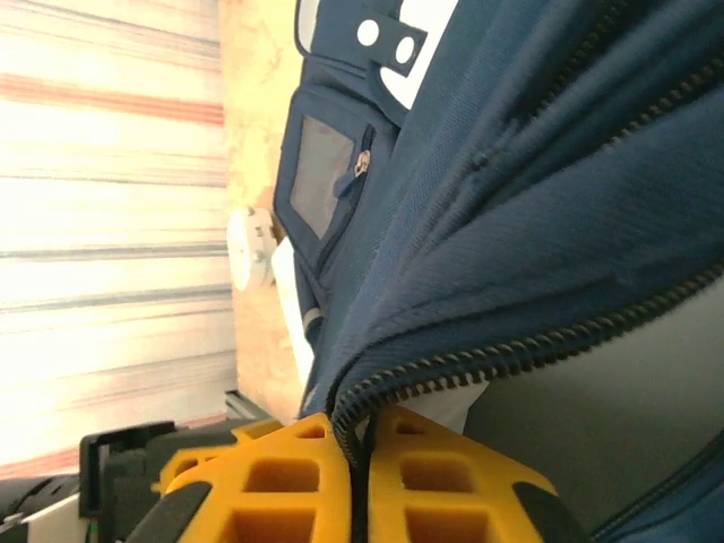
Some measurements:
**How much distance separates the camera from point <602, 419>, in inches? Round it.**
7 inches.

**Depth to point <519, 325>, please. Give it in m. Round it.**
0.06 meters.

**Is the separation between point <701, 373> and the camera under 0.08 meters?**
No.

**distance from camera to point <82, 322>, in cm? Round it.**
65 centimeters.

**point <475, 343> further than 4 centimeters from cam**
Yes.

